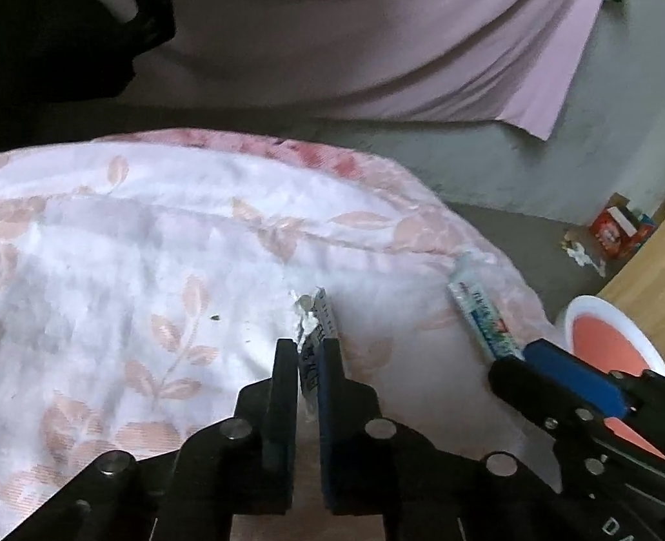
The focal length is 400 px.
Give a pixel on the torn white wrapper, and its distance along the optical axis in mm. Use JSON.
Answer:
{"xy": [312, 330], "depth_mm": 130}

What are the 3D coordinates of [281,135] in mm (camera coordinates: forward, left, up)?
(1005, 132, 356)

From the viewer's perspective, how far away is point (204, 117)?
33.94 inches

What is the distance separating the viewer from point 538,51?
0.986m

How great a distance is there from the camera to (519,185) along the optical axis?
1533 mm

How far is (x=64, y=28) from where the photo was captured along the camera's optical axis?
302 mm

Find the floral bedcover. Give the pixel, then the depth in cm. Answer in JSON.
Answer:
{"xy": [74, 330], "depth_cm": 10.8}

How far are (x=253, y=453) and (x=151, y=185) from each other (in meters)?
0.117

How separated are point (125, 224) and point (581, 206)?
7.519 feet

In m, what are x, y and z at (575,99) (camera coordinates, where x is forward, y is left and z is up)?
(1.241, -0.973, 0.648)

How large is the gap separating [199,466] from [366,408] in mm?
43

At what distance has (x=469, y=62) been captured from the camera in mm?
944

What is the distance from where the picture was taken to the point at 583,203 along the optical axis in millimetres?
1854

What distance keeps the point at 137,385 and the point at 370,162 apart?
21.4 cm

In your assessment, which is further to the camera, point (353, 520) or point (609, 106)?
point (609, 106)

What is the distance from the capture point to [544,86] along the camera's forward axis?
1.054 metres

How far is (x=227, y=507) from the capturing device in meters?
0.062

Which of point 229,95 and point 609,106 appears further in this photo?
point 609,106

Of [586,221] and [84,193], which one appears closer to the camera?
[84,193]
